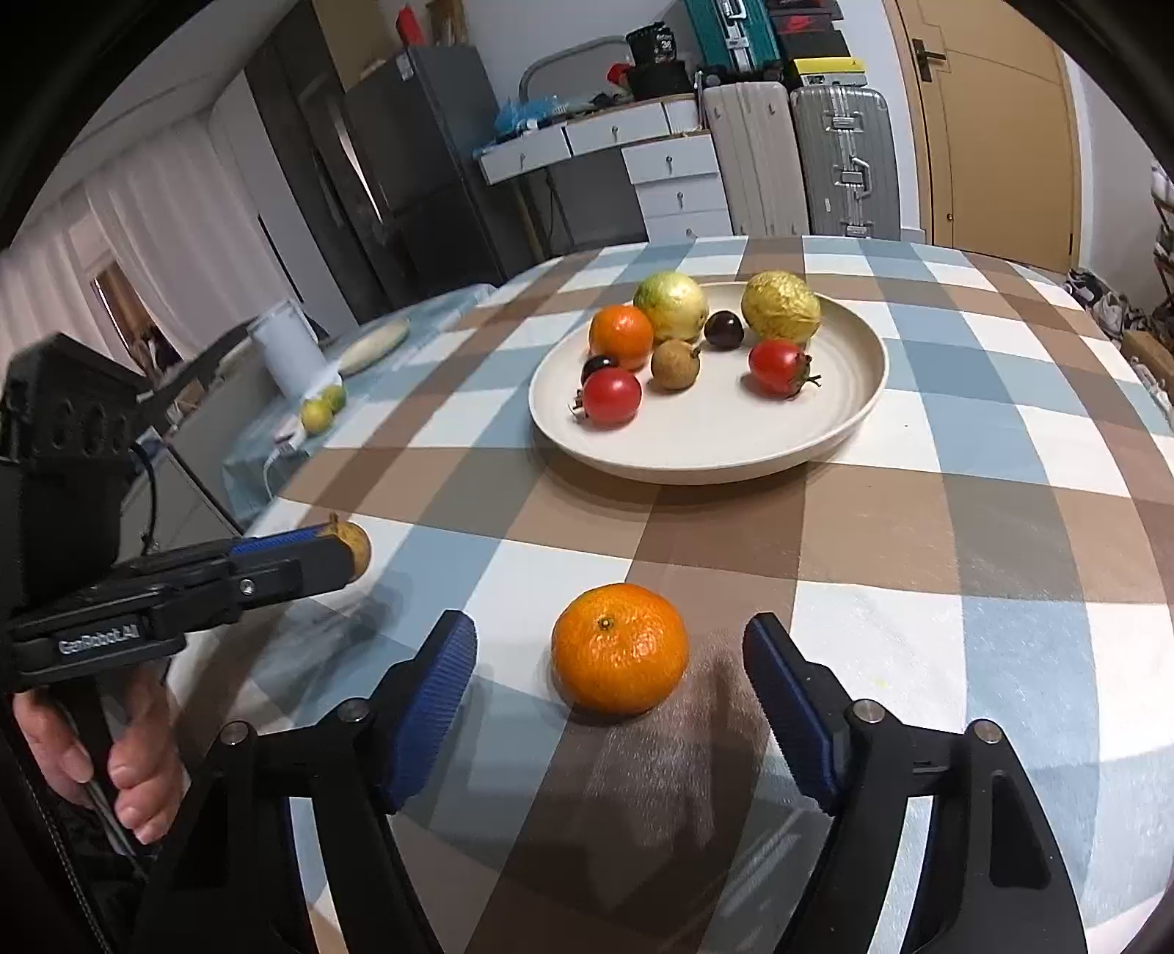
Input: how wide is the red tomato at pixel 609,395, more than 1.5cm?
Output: yes
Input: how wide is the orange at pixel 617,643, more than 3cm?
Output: yes
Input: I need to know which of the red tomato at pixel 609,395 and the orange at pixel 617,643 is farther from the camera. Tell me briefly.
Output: The red tomato, I'd say.
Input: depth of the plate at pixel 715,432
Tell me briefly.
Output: 21.7cm.
